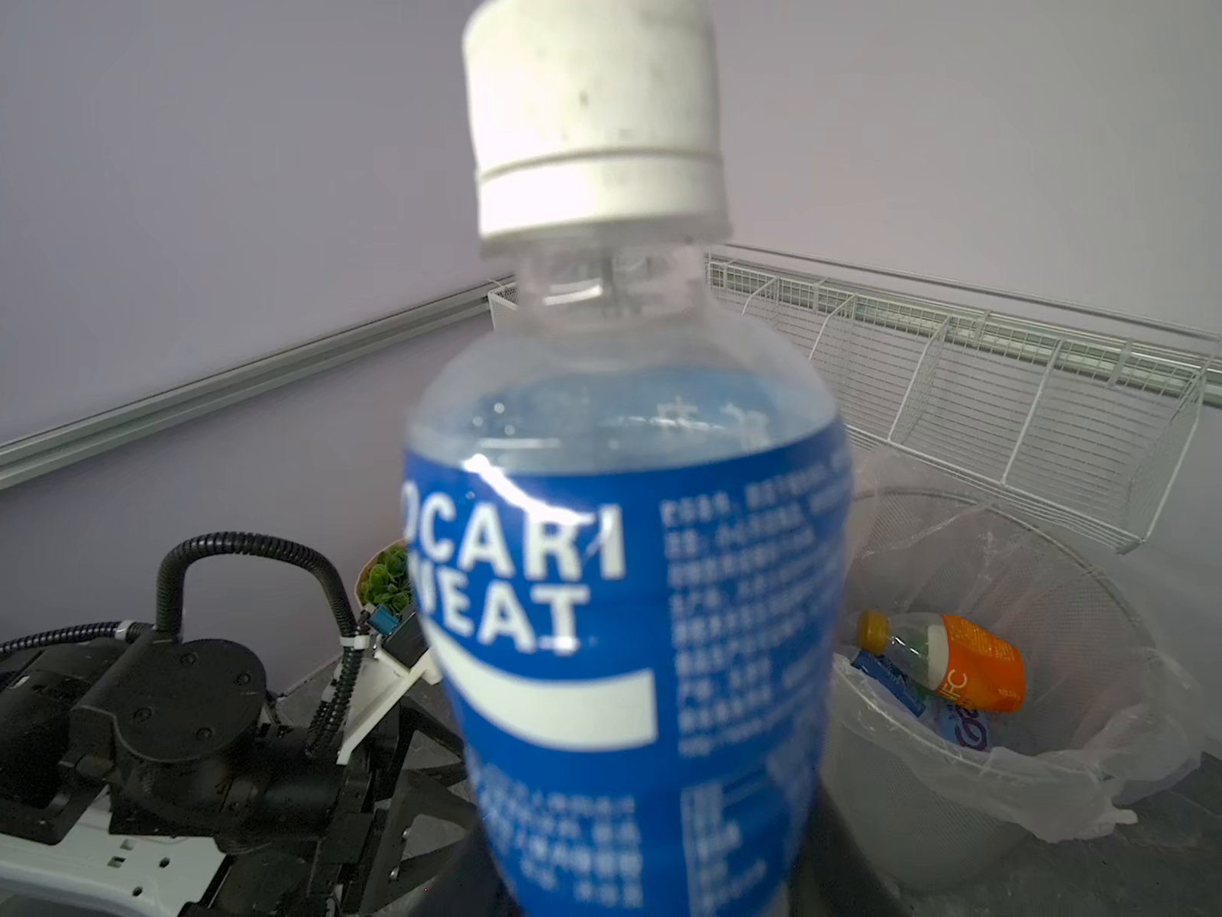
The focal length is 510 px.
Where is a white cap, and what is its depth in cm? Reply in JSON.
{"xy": [593, 78], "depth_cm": 5.1}
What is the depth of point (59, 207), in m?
0.440
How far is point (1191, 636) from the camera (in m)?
0.582
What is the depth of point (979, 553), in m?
0.508
